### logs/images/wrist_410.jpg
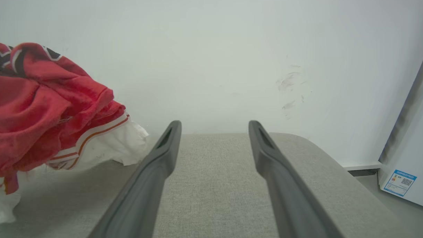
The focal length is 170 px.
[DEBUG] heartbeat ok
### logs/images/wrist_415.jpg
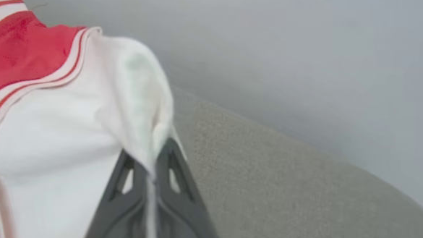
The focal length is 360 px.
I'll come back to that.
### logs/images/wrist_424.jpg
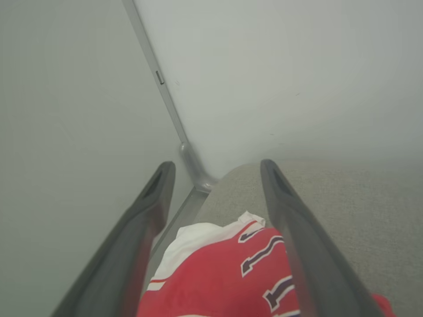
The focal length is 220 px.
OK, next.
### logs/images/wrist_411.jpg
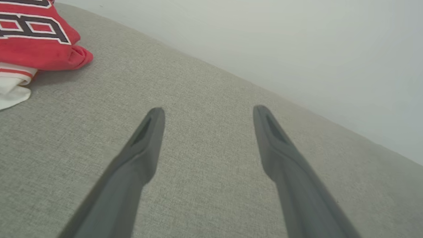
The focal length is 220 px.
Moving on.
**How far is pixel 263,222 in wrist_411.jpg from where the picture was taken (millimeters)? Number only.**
243

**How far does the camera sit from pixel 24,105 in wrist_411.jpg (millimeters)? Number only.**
231

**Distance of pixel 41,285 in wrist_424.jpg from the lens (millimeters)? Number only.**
392

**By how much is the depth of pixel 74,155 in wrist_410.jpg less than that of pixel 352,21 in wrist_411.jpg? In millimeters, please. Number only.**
299

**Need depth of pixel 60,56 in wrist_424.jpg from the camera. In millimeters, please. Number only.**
376

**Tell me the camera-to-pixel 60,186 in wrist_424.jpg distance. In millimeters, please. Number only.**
405

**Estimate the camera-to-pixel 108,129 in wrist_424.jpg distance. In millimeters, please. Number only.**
475

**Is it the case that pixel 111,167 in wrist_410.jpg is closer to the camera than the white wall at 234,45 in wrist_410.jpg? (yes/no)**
yes

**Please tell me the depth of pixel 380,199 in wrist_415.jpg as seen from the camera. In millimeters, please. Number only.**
409

